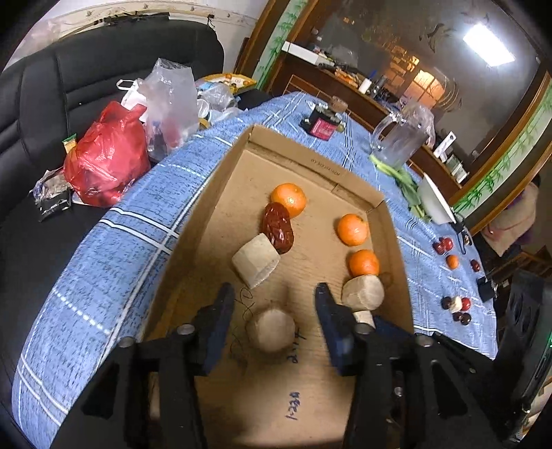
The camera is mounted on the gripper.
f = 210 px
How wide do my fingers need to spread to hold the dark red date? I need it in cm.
2.4
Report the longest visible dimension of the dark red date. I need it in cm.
4.3
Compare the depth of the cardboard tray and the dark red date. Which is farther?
dark red date
